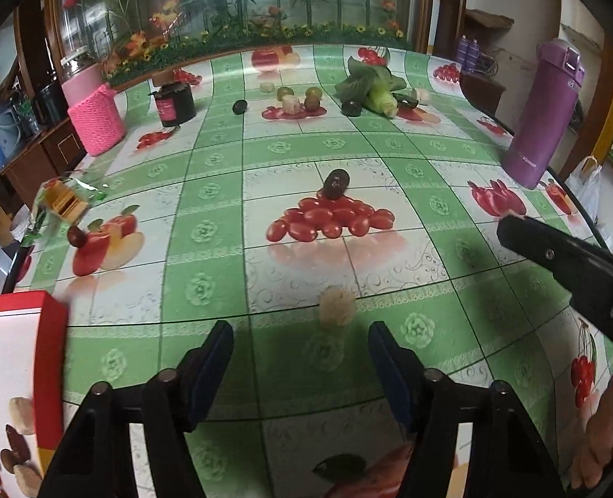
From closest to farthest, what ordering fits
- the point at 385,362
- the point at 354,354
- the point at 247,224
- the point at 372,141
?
1. the point at 385,362
2. the point at 354,354
3. the point at 247,224
4. the point at 372,141

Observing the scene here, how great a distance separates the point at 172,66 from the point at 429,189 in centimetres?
120.8

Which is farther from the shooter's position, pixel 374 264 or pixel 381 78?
pixel 381 78

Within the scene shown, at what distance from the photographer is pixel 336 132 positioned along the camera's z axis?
26.9 cm

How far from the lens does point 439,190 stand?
21.1cm

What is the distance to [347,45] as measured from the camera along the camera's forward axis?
36.8 centimetres

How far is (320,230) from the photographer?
0.581 feet

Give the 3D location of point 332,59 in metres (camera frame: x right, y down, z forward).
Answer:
(0.052, -0.366, 0.387)

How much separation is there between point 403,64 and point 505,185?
1.152 ft

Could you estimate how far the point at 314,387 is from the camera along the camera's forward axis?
4.53 inches

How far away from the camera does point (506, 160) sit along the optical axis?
24.8 cm

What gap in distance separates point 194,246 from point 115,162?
23.1 centimetres

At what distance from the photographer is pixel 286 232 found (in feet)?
0.576

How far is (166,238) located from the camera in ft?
0.571

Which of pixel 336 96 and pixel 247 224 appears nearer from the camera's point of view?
pixel 247 224

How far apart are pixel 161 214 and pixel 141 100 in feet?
1.254

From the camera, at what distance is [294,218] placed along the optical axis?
18.4 centimetres

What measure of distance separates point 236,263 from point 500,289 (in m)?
0.194

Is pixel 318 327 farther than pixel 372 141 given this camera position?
No

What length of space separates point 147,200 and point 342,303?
197 mm

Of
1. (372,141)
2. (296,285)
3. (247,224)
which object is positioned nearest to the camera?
(296,285)

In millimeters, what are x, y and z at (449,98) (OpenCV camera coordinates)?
(307, -326, 411)

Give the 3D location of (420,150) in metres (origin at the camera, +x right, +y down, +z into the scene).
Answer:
(0.130, -0.113, 0.254)
